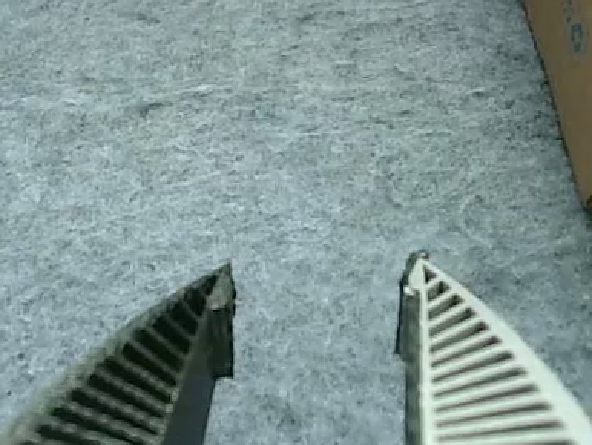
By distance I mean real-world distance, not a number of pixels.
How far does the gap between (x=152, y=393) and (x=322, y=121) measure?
120mm

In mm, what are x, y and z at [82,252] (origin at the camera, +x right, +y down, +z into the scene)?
(-59, 8, 189)

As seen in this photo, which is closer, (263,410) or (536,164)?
(263,410)

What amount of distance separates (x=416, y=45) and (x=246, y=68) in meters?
0.053

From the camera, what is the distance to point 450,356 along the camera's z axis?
0.342ft

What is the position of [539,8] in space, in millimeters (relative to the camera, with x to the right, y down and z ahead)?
(72, -63, 204)

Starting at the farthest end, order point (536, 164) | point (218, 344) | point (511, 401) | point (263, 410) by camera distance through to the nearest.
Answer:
point (536, 164)
point (263, 410)
point (218, 344)
point (511, 401)

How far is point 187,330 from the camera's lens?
11.7cm

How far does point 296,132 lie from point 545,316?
8.3cm

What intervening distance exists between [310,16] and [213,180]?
65mm

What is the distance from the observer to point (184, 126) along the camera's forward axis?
20.4cm

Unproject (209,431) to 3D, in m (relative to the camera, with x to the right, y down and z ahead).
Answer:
(-0.021, 0.050, 0.168)

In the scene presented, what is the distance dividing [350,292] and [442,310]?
66 mm

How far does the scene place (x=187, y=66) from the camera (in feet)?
0.699

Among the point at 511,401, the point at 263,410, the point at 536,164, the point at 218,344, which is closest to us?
the point at 511,401

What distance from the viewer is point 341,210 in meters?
0.191

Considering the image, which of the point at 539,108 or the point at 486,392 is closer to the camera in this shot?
the point at 486,392

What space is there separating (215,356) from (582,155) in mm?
116

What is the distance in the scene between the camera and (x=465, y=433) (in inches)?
3.51

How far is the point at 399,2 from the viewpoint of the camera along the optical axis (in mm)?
219

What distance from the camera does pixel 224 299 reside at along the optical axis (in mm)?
121

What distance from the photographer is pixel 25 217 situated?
19.4 centimetres

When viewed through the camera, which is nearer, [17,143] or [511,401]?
[511,401]
